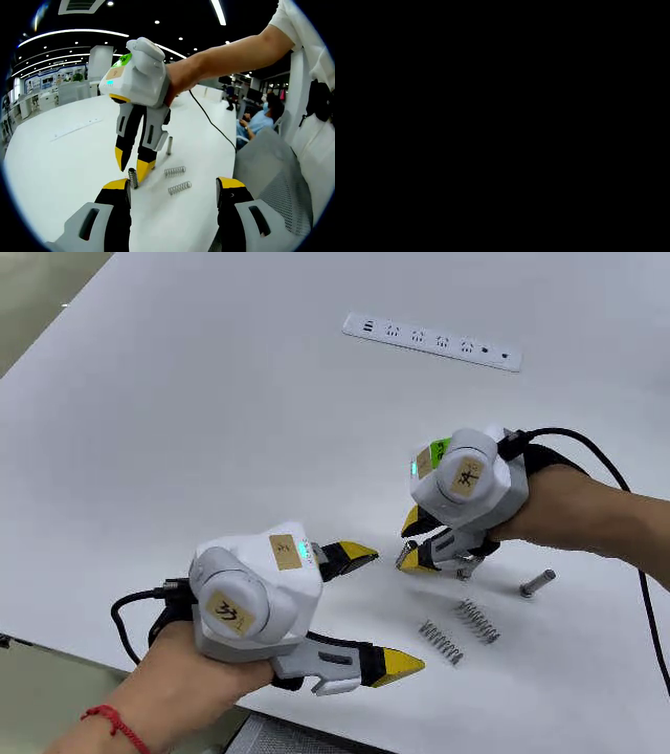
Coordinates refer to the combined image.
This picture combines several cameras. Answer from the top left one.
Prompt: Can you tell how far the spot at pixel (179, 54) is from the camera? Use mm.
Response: 5209 mm

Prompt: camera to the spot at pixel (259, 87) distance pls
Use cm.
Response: 427.3 cm

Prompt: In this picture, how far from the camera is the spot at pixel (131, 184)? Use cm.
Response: 20.0 cm

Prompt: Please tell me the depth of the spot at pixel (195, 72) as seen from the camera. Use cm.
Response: 16.5 cm

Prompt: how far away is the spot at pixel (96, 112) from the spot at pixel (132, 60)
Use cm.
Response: 61.6 cm

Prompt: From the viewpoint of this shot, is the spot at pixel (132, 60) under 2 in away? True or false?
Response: False

